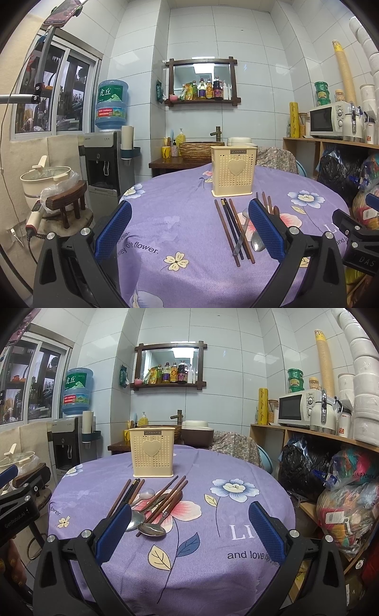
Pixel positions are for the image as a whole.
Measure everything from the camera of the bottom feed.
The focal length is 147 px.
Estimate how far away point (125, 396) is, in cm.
124.0
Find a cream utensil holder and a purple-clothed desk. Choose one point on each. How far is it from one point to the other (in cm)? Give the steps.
Cream utensil holder: at (153, 452), depth ≈ 43.7 cm
Purple-clothed desk: at (213, 569), depth ≈ 15.5 cm
Difference across the image ≈ 22.2 cm
Depth difference = 43.7 - 15.5 = 28.2 cm
Distance = √(difference across the image² + depth difference²) = √(22.2² + 28.2²) = 35.9 cm
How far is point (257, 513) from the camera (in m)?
0.093
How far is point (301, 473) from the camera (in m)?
0.620
